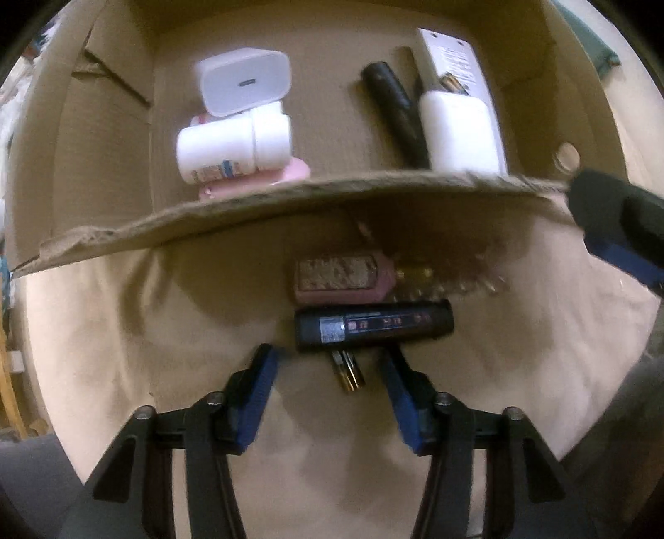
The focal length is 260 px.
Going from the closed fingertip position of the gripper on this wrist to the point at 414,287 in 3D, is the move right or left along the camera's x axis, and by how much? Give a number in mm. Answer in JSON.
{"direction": "right", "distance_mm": 43}

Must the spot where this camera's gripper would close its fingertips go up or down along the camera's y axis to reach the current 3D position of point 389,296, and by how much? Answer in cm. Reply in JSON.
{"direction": "up", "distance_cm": 2.8}

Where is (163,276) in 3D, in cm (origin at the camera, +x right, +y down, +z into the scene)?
(-8.8, -0.3, 11.4)

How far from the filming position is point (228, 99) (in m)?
0.086

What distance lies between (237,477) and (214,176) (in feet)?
0.497

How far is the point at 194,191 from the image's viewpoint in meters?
0.120

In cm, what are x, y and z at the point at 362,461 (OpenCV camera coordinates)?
(1.8, 9.6, 11.1)

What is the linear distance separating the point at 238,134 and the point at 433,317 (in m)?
0.118

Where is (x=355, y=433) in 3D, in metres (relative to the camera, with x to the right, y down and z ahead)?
(0.013, 0.077, 0.113)

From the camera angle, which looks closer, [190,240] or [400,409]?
[400,409]

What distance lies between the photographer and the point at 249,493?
0.335 feet

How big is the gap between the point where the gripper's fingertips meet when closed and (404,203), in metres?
0.088

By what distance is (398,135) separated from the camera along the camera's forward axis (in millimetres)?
125

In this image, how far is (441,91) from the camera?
110mm

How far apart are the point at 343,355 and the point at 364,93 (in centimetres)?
15.1

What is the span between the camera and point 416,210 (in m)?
0.131

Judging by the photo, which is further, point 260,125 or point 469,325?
point 469,325

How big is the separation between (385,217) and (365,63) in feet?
0.359

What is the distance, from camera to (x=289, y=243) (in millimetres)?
123

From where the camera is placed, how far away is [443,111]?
9.5 cm

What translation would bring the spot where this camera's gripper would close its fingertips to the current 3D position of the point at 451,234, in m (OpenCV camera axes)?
(0.069, -0.062, 0.002)

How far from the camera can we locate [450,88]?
0.105 m

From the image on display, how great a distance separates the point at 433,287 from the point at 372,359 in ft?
0.160

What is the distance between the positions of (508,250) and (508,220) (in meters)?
0.022

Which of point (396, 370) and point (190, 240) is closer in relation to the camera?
point (396, 370)
